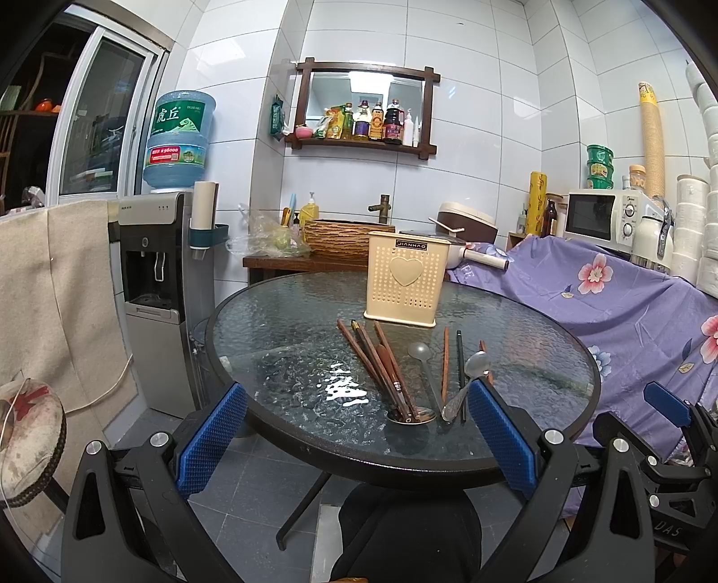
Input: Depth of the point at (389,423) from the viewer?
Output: 25.0 centimeters.
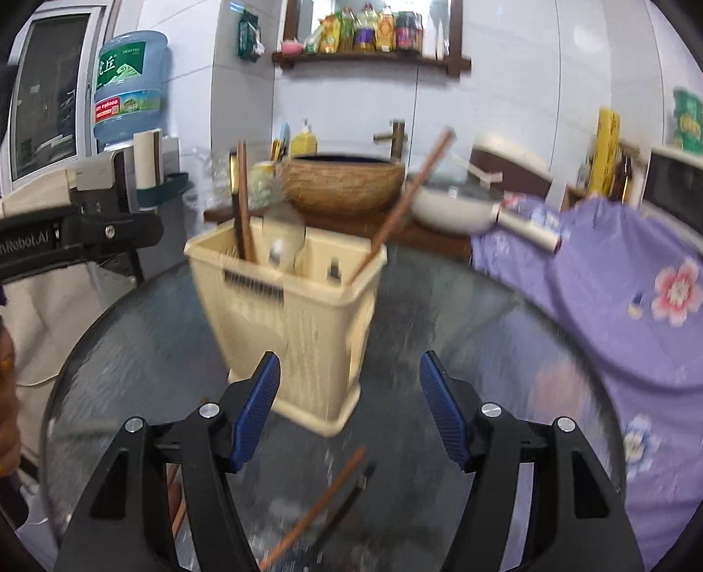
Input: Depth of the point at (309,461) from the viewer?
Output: 20.1 centimeters.
